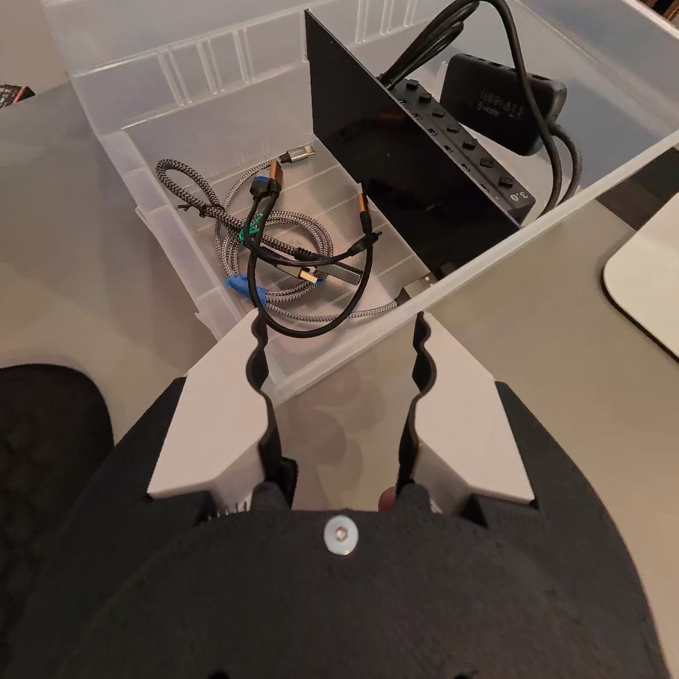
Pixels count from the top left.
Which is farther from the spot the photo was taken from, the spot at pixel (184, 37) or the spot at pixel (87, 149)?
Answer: The spot at pixel (87, 149) lies farther out.
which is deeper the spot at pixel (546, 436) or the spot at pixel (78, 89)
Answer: The spot at pixel (78, 89) is deeper.
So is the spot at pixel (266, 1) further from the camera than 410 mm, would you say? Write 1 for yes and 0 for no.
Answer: 0
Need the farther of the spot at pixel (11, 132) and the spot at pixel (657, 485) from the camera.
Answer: The spot at pixel (11, 132), by depth.
